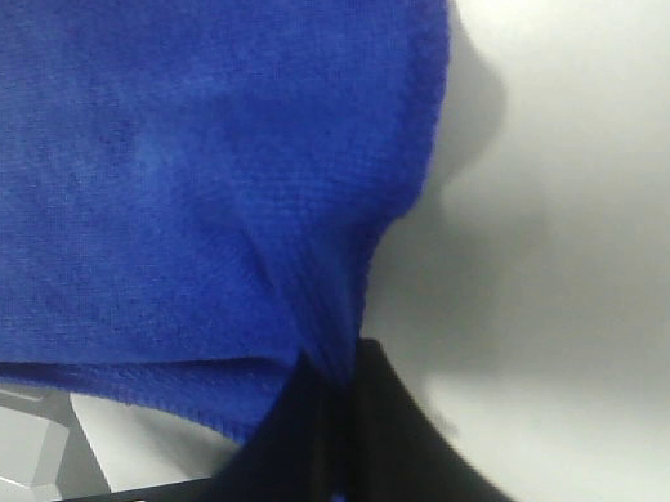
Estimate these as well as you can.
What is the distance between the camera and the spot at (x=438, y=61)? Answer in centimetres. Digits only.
9.4

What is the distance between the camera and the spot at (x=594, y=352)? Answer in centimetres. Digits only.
10.8

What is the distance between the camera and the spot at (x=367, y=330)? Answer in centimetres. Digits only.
12.7

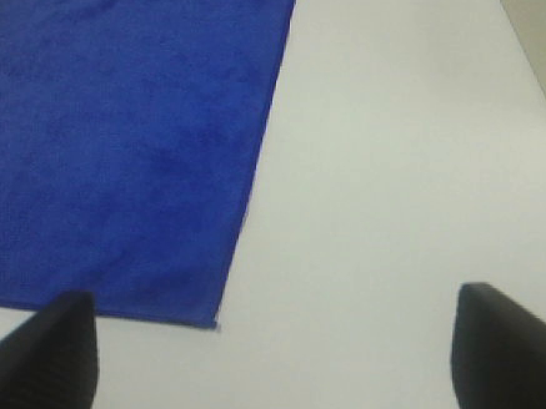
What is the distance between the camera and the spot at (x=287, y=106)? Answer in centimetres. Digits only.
45.4

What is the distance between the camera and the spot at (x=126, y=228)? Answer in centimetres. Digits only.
40.3

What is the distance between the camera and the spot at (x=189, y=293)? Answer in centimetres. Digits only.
37.6

